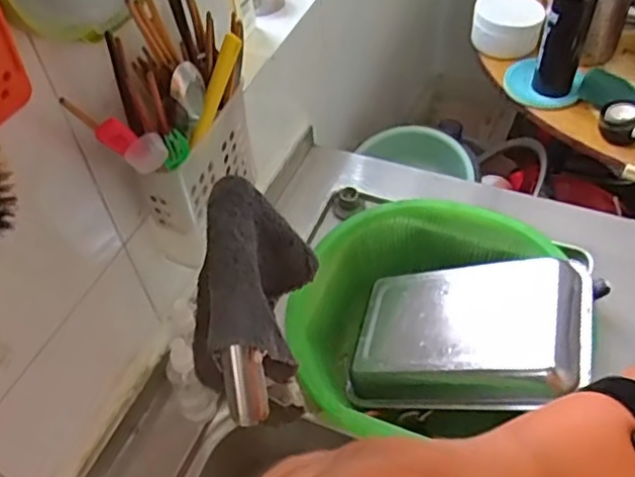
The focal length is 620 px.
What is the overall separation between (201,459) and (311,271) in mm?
328

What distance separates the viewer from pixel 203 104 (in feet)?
1.78

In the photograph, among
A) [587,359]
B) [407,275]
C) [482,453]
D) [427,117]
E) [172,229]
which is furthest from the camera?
[427,117]

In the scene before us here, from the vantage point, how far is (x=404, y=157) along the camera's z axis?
1063 mm

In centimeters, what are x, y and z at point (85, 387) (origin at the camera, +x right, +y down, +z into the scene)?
(-24.0, 15.4, 64.0)

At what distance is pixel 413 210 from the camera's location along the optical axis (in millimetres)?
846

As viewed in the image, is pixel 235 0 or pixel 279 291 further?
pixel 235 0

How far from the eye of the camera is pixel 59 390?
0.62 metres

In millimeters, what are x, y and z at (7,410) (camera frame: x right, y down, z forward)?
(-293, 163, 582)

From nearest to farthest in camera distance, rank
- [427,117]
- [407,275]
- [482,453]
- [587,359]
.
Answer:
[482,453] < [587,359] < [407,275] < [427,117]

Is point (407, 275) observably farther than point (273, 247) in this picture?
Yes

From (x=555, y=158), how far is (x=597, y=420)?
3.605ft

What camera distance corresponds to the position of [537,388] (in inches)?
26.09

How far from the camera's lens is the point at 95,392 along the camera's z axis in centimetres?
64.5

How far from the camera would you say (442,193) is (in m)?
0.88

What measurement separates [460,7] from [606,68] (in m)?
0.41

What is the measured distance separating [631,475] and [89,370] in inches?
20.65

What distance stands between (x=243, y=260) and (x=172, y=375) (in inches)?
11.19

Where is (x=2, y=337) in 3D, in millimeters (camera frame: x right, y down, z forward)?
(-249, 78, 487)

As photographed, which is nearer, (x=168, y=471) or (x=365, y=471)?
(x=365, y=471)

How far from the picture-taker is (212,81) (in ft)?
1.77

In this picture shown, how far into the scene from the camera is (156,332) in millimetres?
694

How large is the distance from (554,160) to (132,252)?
0.98 metres
